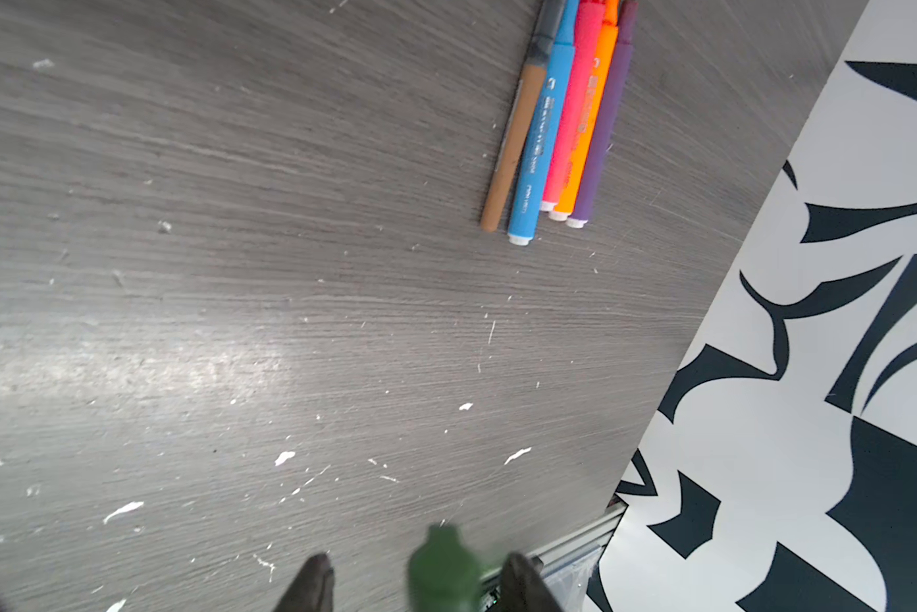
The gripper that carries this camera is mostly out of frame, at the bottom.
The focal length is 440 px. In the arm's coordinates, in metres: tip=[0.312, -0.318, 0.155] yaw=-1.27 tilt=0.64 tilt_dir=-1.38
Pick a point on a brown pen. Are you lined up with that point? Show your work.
Brown pen: pixel (552, 6)
Where the gripper would land if lowered vertically: (220, 318)
Error right in the image ≈ 0.176 m
Error up in the image ≈ 0.110 m
Image right, in the arm's axes = (cos(yaw), sin(yaw)) = (cos(-1.27), sin(-1.27)) = (0.296, -0.955)
Image up, in the arm's axes = (-sin(yaw), cos(yaw)) = (0.955, 0.296)
Move = error right × image right + error up × image up = 0.176 × (0.296, -0.955) + 0.110 × (0.955, 0.296) = (0.157, -0.136) m
New position = tip + move = (0.312, -0.318) + (0.157, -0.136) = (0.469, -0.454) m
Length of the move = √(0.157² + (-0.136)²) = 0.208 m
Lined up (within 0.02 m)? 0.208 ≥ 0.02, so no
